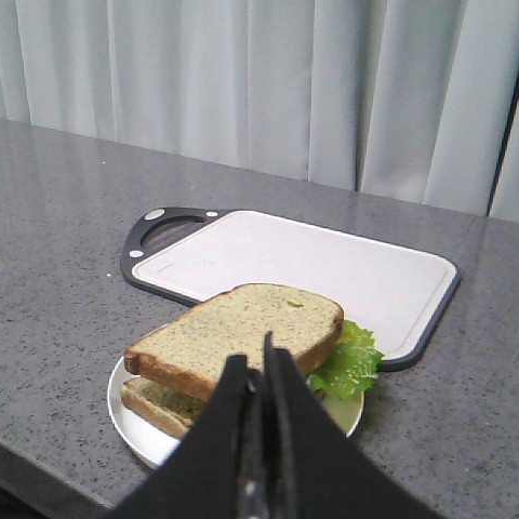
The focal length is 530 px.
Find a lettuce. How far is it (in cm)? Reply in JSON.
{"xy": [345, 373], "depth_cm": 36.6}
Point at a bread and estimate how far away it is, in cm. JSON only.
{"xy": [184, 354], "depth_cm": 35.6}
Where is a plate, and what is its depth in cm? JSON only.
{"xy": [150, 443], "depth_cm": 35.4}
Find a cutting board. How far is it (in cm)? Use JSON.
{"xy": [394, 289], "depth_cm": 54.8}
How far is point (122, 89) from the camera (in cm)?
101.9
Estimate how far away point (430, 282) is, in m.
0.56
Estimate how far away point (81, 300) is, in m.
0.53
